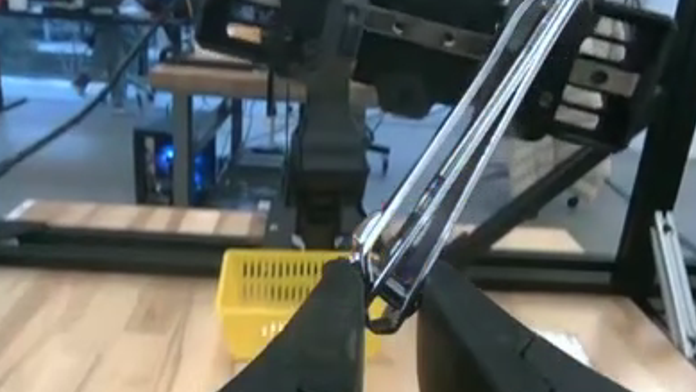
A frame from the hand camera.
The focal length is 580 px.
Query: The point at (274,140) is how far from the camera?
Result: About 314.8 cm.
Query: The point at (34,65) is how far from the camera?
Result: About 402.4 cm.
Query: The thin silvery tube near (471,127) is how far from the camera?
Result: About 10.5 cm.
